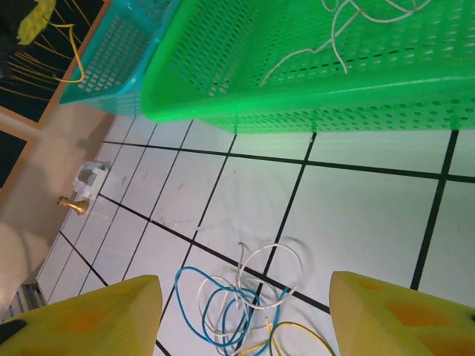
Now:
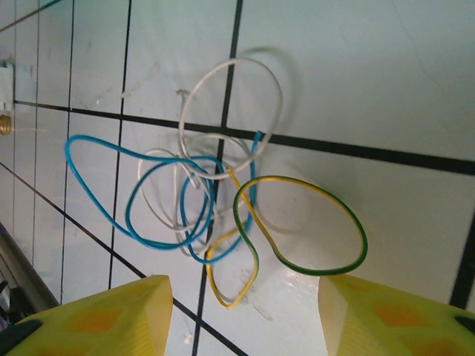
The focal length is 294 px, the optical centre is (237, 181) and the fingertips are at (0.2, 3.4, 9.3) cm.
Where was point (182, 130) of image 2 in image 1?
[241, 272]
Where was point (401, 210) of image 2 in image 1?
out of view
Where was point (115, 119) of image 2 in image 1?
[187, 241]
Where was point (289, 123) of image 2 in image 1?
[304, 286]
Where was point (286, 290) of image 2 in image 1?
out of view
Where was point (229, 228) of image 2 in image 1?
[255, 342]
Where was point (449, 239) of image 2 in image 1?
out of view
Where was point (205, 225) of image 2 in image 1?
[241, 337]
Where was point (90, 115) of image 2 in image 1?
[166, 230]
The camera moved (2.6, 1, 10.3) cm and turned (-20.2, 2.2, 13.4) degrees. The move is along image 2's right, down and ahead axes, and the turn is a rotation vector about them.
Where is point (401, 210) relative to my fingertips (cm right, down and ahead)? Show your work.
In image 1: out of view, so can't triangulate
Depth by eye ≈ 9.0 cm
Right of the camera = (x − centre x) × depth / focal length = (401 − 237) × 9.0 / 294 = 5.0 cm
Down from the camera = (y − centre y) × depth / focal length = (210 − 181) × 9.0 / 294 = 0.9 cm
Offset = (right, down, depth) − fingertips = (5.0, 0.9, 9.0) − (0.2, 3.4, 9.3) = (4.8, -2.5, -0.3) cm
Between the fingers? no
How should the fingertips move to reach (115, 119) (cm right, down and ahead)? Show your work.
In image 1: (187, 241)
Lens distortion: small
With the camera's turn undone = (187, 241) rotated by (20.2, -2.2, -13.4) degrees = (179, 148)
Shift in x = 179 − 115 = 64 px
Pixels from centre = 179 − 237 = -58 px
Depth = (focal length × move right − pixels from centre × move ahead) / shift = (294 × 2.6 − (-58) × 10.3) / 64 = (764.4 − (-597.4)) / 64 = 1361.8 / 64 = 21.3 cm
Right of the camera = (x − centre x) × depth / focal length = (115 − 237) × 21.3 / 294 = -8.8 cm
Down from the camera = (y − centre y) × depth / focal length = (119 − 181) × 21.3 / 294 = -4.5 cm
Offset = (right, down, depth) − fingertips = (-8.8, -4.5, 21.3) − (0.2, 3.4, 9.3) = (-9.0, -7.9, 12.0) cm
Between the fingers? no
